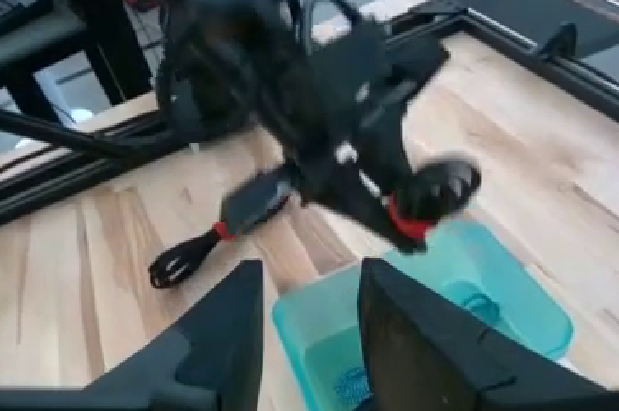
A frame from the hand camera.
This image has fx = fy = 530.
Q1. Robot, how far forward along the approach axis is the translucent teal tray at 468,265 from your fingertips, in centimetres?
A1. 31.4 centimetres forward.

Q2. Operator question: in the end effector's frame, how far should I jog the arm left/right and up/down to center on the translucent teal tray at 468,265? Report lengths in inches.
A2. The sideways and vertical offset from the gripper's axis to the translucent teal tray at 468,265 is 6.7 inches right and 6.6 inches down.

